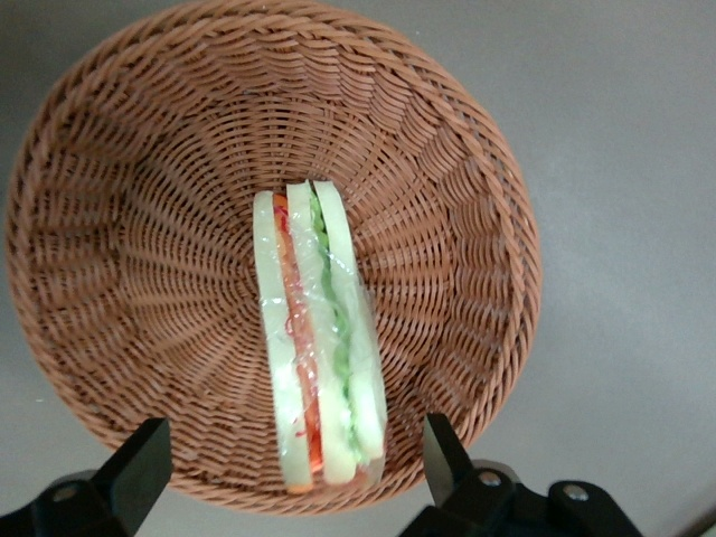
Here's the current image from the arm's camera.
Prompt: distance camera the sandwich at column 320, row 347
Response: 19.4 centimeters

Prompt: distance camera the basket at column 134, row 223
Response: 26.9 centimeters

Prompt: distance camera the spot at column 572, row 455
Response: 32.1 centimeters

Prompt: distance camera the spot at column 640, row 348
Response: 29.6 centimeters

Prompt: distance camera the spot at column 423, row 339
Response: 28.2 centimeters

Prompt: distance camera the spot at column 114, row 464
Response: 11.4 centimeters

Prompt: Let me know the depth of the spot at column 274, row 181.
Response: 25.7 centimeters

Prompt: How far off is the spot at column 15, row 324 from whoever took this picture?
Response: 30.7 centimeters

